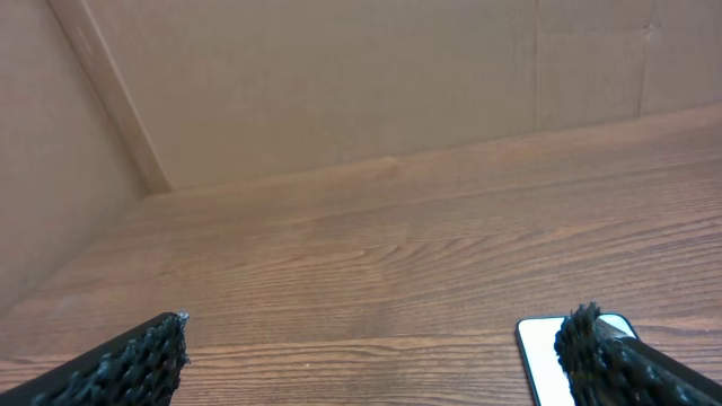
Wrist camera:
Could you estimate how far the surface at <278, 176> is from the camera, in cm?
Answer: Approximately 66.0 centimetres.
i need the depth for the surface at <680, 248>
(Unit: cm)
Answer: 31.1 centimetres or so.
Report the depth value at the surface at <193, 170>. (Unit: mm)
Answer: Roughly 688 millimetres.
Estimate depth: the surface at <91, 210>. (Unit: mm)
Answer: 620 millimetres from the camera.
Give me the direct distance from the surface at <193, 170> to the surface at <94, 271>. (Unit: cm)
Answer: Around 24.1 centimetres, point to point.
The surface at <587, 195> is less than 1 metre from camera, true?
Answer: Yes
